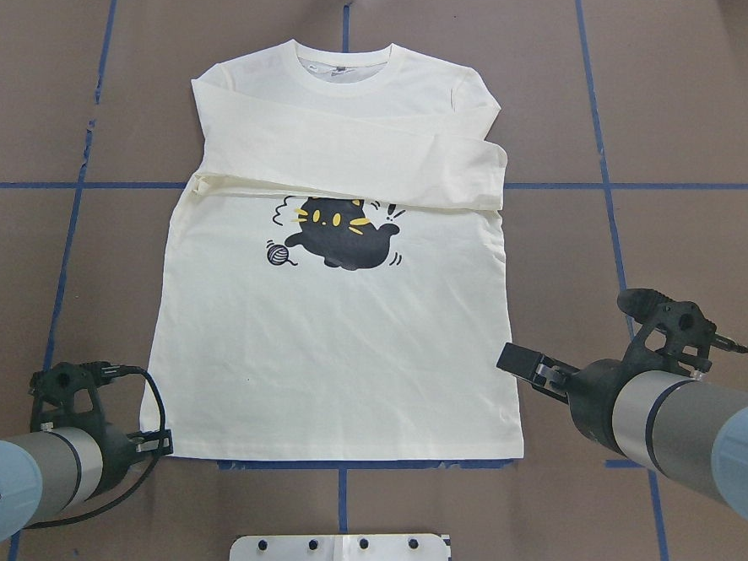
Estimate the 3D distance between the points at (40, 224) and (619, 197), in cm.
86.3
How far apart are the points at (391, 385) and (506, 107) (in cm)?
48.2
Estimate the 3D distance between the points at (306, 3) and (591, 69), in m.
0.496
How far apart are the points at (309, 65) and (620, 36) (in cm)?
52.9
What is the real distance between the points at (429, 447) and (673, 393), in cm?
39.5
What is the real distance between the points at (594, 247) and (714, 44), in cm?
45.1
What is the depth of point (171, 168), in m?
0.904
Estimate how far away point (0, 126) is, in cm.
93.4
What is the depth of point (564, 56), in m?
0.986
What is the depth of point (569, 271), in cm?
85.4
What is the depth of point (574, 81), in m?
0.974
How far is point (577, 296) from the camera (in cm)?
84.0
